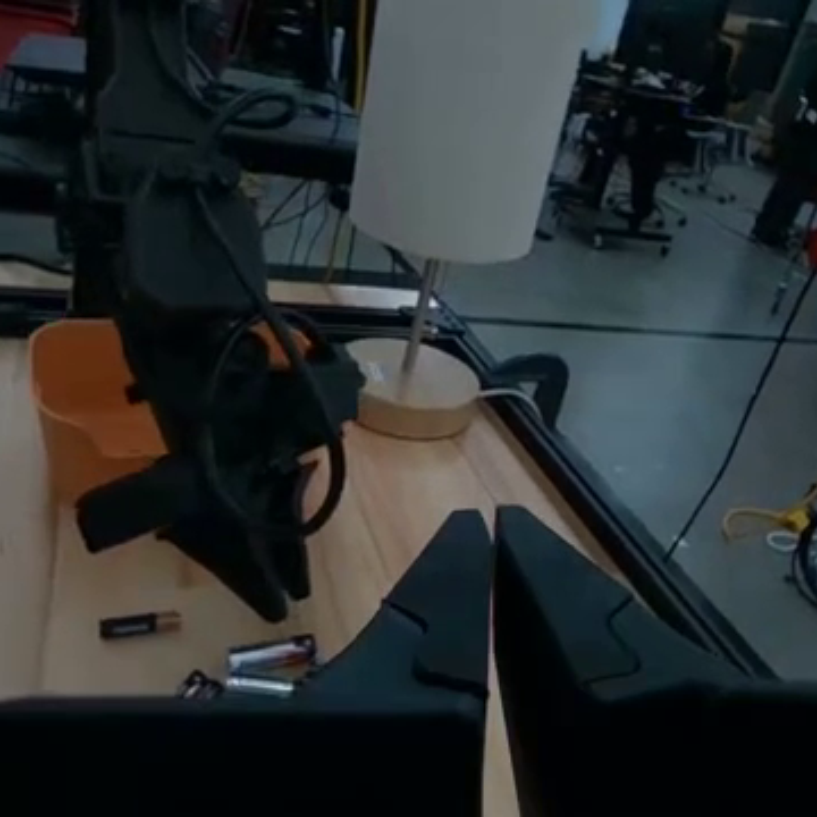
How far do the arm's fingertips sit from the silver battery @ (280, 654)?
~333 millimeters
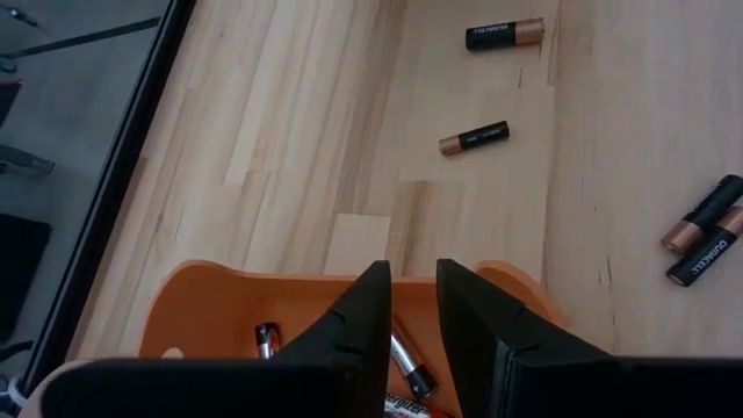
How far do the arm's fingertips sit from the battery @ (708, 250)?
~152 millimeters
